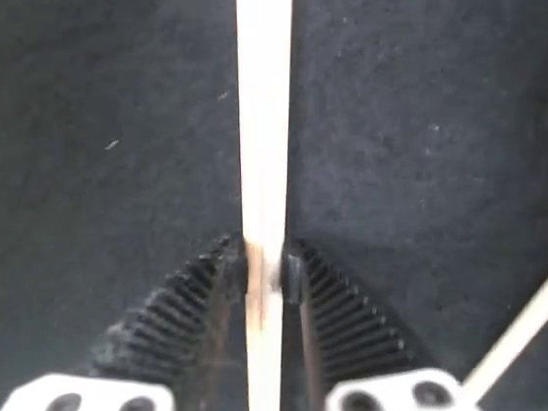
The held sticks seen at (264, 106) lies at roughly 4.2 in from the camera.
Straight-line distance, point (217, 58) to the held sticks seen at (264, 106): 0.6 in.
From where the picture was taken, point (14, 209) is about 4.9 in away.
